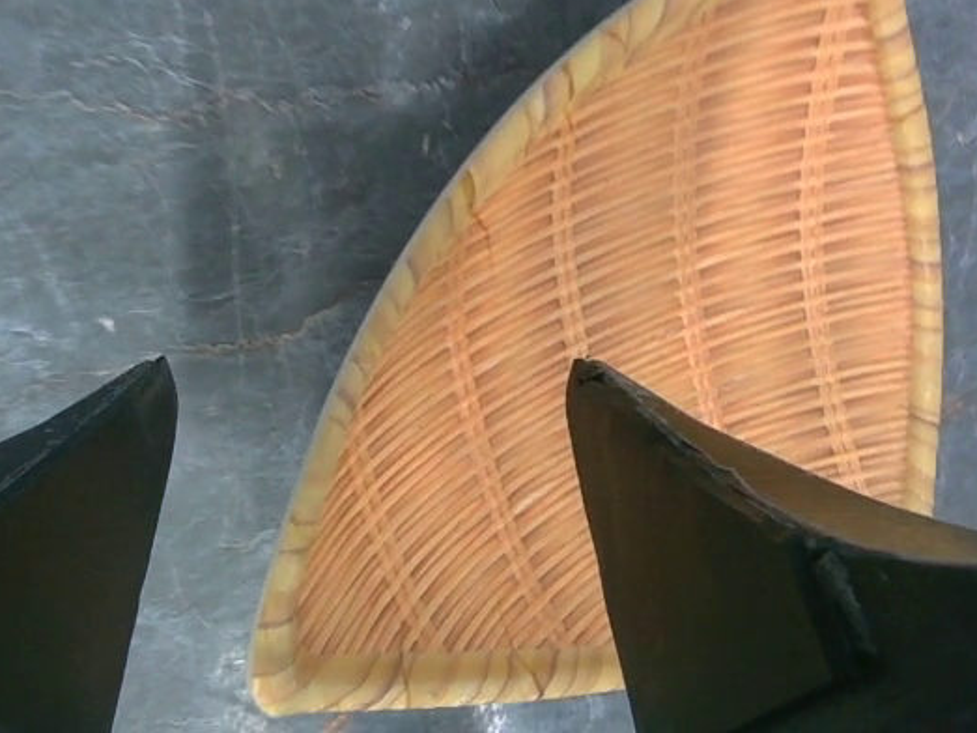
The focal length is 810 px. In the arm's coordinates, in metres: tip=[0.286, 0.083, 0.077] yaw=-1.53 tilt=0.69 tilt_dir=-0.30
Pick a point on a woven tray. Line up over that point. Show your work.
Woven tray: at (677, 229)
Spot straight below the gripper: (304, 290)
Offset right in the picture ≈ 0.103 m
Offset up in the picture ≈ 0.014 m
Picture right, in the arm's axes = (cos(yaw), sin(yaw)) = (cos(-1.53), sin(-1.53)) = (0.041, -0.999)
Picture up, in the arm's axes = (-sin(yaw), cos(yaw)) = (0.999, 0.041)
Move = offset right * picture right + offset up * picture up = 0.103 * (0.041, -0.999) + 0.014 * (0.999, 0.041) = (0.018, -0.102) m
Goal = tip + move = (0.286, 0.083) + (0.018, -0.102) = (0.304, -0.019) m
Distance to move = sqrt(0.018^2 + (-0.102)^2) = 0.104 m
Lined up before the move (within 0.02 m)? 0.104 >= 0.02, so no
